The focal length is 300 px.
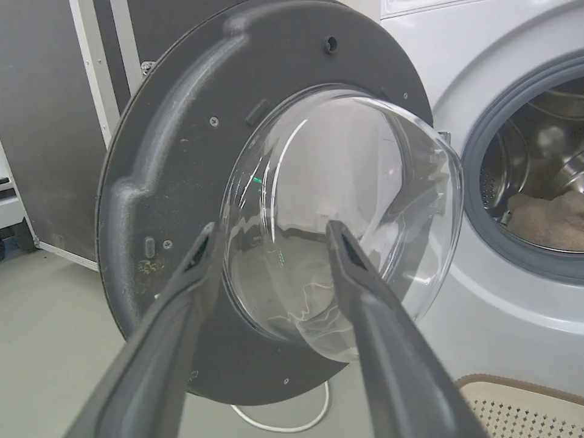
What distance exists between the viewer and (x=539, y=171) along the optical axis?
737mm

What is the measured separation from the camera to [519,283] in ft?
1.67

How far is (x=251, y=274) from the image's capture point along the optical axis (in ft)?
0.88

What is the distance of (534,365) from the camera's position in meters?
0.53

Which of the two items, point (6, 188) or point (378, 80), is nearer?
point (378, 80)

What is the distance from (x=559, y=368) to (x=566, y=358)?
2.5 cm

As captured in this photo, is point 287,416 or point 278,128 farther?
point 287,416

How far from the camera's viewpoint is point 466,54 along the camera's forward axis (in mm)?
405

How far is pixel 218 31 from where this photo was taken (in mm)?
225

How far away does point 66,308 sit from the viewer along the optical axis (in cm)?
110.9

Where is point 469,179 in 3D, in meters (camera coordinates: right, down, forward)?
(0.290, -0.065, 0.490)

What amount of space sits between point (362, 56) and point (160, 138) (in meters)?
0.22

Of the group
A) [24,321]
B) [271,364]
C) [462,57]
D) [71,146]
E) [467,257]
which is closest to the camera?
[271,364]

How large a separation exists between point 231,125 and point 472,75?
0.39 m

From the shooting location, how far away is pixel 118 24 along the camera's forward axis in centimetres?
62.8

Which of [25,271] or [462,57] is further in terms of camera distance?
[25,271]

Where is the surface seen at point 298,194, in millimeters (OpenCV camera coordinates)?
(6, -22, 265)

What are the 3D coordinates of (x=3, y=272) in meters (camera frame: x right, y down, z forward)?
(-1.530, 0.285, 1.462)

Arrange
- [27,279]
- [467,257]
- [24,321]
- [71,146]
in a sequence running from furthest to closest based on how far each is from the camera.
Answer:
[27,279] → [24,321] → [71,146] → [467,257]

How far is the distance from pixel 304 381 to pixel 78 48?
812 mm

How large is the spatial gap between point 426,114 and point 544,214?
446 millimetres

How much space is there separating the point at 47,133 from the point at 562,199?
4.321ft

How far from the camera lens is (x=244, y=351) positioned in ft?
0.94
